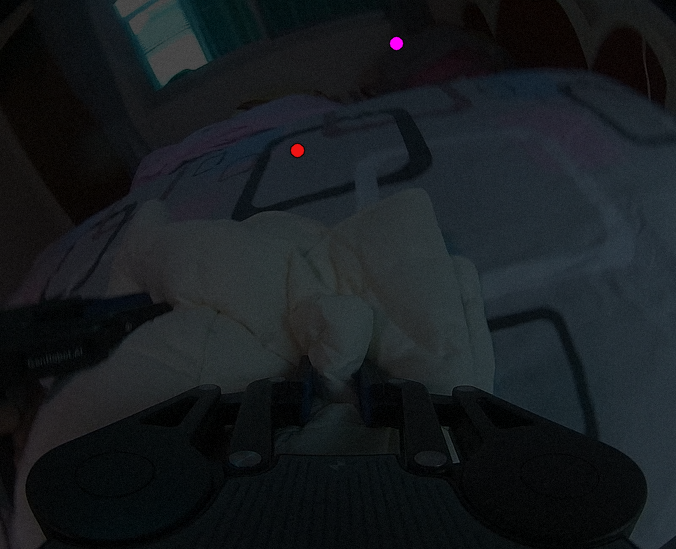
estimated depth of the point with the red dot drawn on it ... 45.3 centimeters.
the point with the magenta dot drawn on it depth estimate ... 131.7 centimeters.
